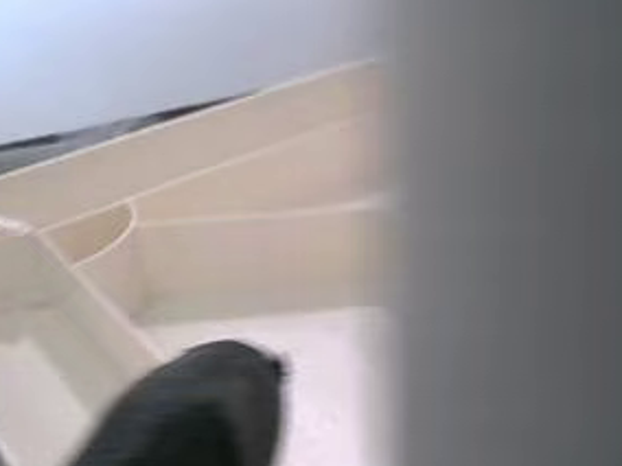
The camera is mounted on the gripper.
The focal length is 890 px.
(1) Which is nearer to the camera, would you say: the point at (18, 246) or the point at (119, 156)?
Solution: The point at (18, 246).
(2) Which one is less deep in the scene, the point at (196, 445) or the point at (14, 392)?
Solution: The point at (196, 445).
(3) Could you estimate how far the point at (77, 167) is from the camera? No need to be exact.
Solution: 42 centimeters.
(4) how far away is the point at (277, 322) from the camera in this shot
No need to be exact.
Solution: 34 centimeters.
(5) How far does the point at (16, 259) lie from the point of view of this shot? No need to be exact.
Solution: 36 centimeters.
